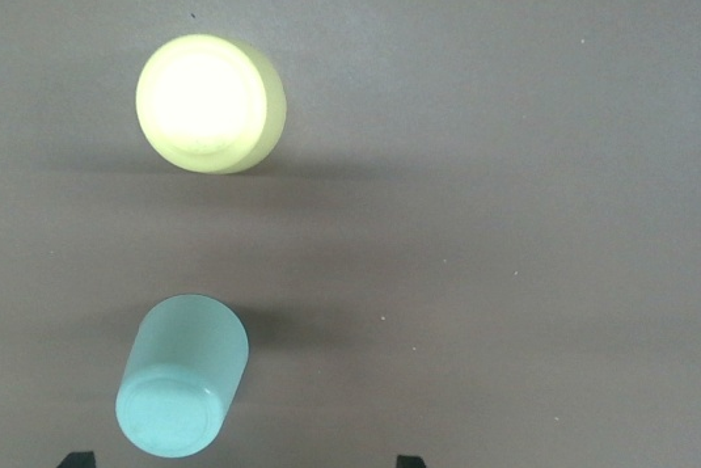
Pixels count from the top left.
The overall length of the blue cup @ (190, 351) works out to 10.0cm.
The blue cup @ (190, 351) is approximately 6.2cm in width.
